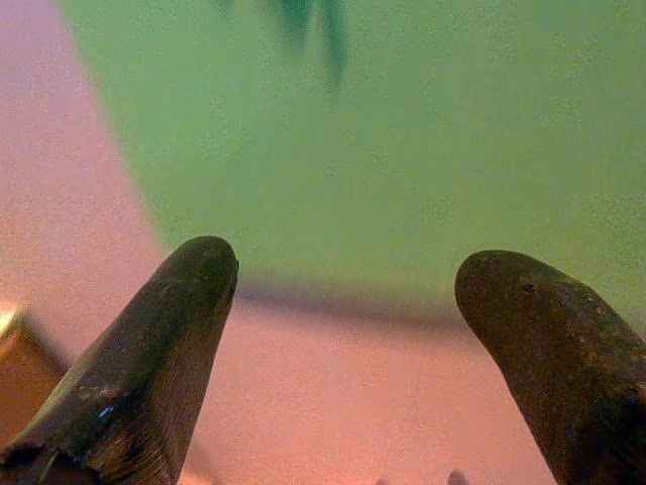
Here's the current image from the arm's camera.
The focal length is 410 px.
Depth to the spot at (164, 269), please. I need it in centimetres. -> 8.0 centimetres
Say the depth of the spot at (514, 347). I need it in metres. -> 0.081 metres
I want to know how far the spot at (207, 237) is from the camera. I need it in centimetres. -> 9.6 centimetres
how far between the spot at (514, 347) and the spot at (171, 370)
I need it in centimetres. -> 6.4 centimetres
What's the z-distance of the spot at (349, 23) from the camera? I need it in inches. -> 6.6 inches
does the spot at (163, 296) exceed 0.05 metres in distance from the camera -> yes
